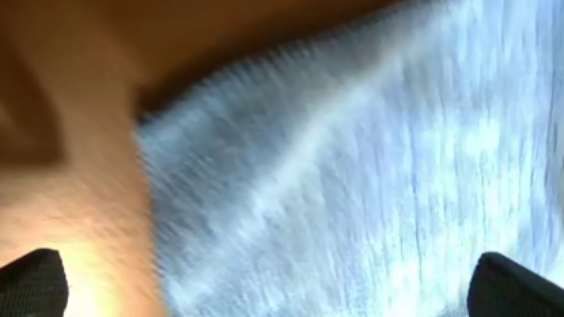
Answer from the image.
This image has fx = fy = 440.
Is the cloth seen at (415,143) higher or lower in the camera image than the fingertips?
higher
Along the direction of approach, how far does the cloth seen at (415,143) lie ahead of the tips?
2.9 inches
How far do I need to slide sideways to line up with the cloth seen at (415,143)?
2.3 inches to the right
